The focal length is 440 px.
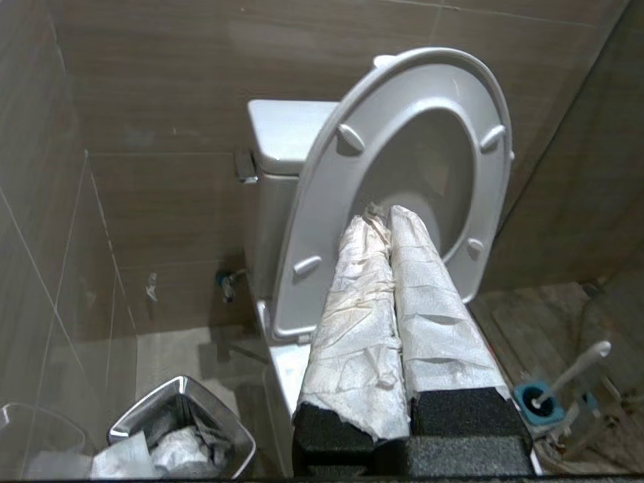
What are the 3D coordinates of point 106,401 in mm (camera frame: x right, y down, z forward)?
(-397, 296, 808)

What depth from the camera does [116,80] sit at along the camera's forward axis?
0.747 meters

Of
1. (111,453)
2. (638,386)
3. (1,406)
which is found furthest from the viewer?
(638,386)

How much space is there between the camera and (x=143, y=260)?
103.8 cm

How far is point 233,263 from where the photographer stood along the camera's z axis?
43.86 inches

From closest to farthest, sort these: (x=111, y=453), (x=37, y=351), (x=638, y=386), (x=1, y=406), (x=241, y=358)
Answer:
(x=1, y=406)
(x=37, y=351)
(x=111, y=453)
(x=638, y=386)
(x=241, y=358)

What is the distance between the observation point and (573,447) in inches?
39.51

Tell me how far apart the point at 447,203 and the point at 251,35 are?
438 mm

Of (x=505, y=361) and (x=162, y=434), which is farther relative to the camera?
(x=505, y=361)

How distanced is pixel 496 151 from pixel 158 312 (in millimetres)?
943

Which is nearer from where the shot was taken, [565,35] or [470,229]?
[470,229]

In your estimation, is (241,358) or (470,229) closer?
(470,229)

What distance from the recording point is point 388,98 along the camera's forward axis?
0.530 meters

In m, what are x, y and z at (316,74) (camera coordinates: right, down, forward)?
(-0.009, -0.312, 0.817)

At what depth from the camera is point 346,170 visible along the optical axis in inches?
22.86

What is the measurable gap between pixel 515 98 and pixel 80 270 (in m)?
0.924

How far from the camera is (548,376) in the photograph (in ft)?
4.081

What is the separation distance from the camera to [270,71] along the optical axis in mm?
796

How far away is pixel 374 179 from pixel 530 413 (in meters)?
0.761

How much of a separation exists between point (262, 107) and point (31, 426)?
0.517 metres

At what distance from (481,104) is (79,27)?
2.015 ft

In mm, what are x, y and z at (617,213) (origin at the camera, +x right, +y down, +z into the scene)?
(928, -87, 1303)

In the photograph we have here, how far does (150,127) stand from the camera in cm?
81.7
